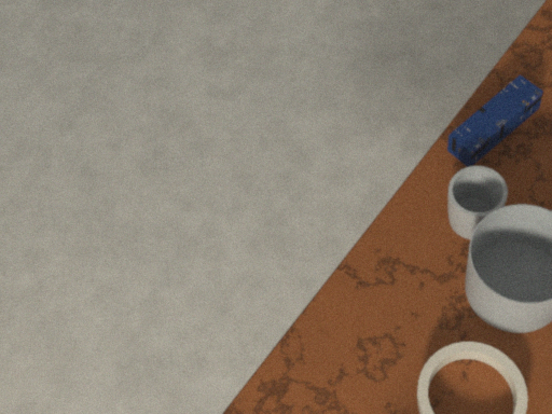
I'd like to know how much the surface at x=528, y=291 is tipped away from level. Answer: 0 degrees
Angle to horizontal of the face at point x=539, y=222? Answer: 89 degrees
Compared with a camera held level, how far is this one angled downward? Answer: 61 degrees
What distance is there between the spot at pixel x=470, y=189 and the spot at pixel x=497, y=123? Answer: 7.7 cm
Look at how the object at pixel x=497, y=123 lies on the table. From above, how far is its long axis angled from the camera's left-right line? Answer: 40 degrees
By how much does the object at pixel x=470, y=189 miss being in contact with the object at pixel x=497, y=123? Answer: 3.1 cm
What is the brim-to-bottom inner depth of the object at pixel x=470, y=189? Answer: 5.3 cm
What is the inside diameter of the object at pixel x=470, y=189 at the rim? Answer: 4.7 cm
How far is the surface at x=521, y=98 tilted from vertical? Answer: 90 degrees
